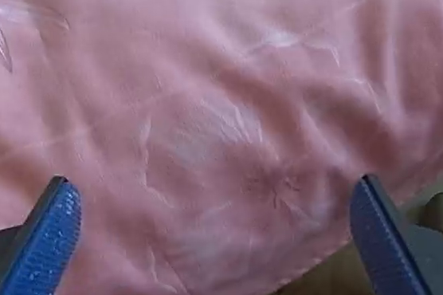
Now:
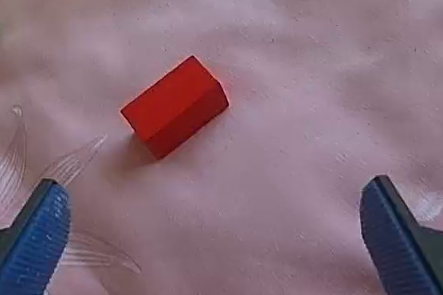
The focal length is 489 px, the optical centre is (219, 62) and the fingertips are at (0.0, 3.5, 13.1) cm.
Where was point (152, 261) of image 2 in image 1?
[78, 23]
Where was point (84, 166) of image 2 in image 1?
out of view
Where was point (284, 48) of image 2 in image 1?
out of view
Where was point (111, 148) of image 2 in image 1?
out of view
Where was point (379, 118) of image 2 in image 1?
out of view
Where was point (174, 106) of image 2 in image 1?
out of view
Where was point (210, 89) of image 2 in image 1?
out of view
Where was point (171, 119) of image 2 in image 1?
out of view
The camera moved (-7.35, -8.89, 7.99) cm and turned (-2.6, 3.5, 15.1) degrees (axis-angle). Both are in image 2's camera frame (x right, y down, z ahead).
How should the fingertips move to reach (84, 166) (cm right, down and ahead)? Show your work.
Match in image 1: out of view, so can't triangulate
Estimated depth ≈ 20.8 cm
Right of the camera ≈ -6.0 cm
Down from the camera ≈ 4.6 cm
From the fingertips = (right, down, depth) − fingertips = (-6.0, 4.6, 20.8) − (0.0, 3.5, 13.1) = (-6.0, 1.1, 7.7) cm
Would closing now pinch that exact spot? no
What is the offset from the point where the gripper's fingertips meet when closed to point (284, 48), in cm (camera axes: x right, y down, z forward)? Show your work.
Match in image 1: out of view, so can't triangulate
Estimated depth ≈ 22.2 cm
Right of the camera = (x − centre x) × depth ÷ focal length = (284 − 219) × 22.2 ÷ 489 = 3.0 cm
Down from the camera = (y − centre y) × depth ÷ focal length = (48 − 62) × 22.2 ÷ 489 = -0.6 cm
From the fingertips = (right, down, depth) − fingertips = (3.0, -0.6, 22.2) − (0.0, 3.5, 13.1) = (3.0, -4.1, 9.1) cm
Would closing now pinch that exact spot? no
